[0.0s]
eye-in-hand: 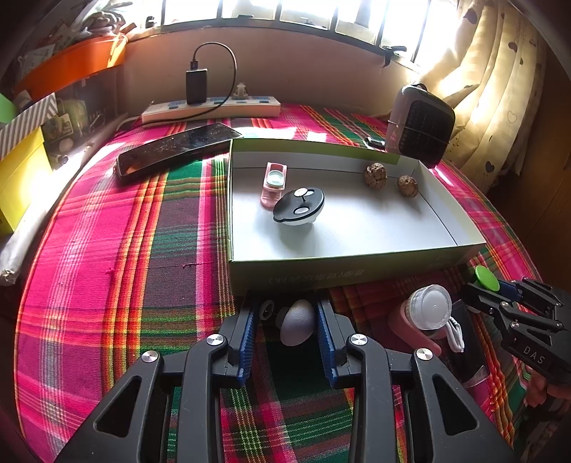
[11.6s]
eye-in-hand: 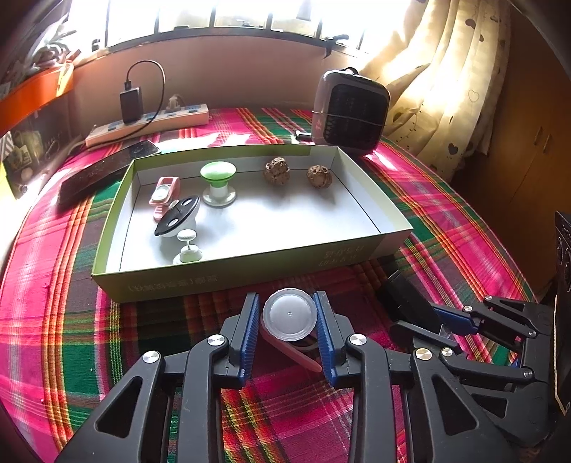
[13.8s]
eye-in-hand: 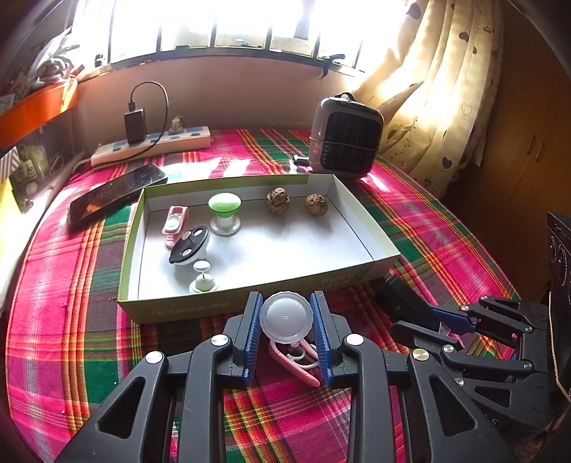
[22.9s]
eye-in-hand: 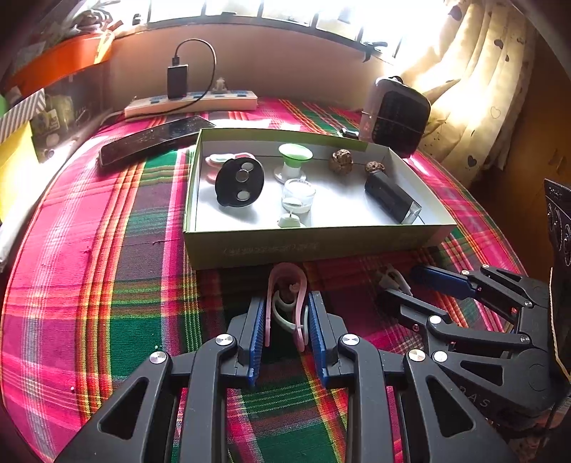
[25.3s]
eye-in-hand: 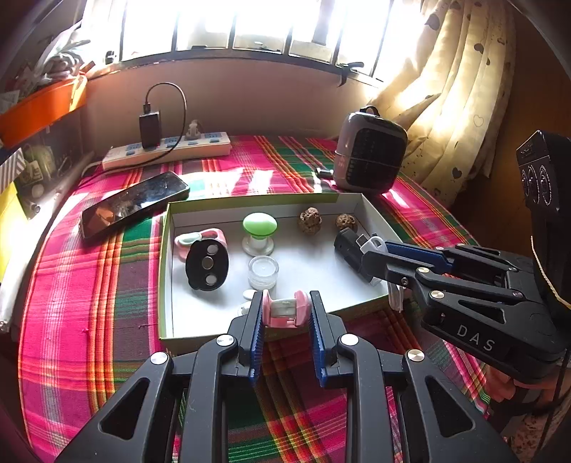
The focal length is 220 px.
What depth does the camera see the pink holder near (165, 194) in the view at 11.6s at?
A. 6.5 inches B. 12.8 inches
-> A
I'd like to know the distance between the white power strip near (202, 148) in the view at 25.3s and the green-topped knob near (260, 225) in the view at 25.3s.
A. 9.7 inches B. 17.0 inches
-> A
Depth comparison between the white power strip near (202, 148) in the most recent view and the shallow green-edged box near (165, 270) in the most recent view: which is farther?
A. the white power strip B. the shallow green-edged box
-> A
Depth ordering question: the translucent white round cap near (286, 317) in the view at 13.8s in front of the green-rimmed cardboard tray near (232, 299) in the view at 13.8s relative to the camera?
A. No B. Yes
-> B
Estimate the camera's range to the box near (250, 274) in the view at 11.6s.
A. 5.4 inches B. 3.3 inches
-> A
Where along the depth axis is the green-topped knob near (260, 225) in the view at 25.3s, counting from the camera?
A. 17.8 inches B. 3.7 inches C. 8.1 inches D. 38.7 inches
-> C
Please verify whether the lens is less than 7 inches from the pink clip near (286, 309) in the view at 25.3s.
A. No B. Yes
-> B
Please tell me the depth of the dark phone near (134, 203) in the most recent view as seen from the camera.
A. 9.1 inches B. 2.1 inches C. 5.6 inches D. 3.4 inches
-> A
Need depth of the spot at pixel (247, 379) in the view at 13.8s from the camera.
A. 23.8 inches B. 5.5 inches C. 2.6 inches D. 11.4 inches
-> C
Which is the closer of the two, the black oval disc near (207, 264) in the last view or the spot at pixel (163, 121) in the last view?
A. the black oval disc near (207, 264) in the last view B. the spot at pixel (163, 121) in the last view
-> A
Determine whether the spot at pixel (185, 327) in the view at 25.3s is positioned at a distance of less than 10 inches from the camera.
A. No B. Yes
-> B
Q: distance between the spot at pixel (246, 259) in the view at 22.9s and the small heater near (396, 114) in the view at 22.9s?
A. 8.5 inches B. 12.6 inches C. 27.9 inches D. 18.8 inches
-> B
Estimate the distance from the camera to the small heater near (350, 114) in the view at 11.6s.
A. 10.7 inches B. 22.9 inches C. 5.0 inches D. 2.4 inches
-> A
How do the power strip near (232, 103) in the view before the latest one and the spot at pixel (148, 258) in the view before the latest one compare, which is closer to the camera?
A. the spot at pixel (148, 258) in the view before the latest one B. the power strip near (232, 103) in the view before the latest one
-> A
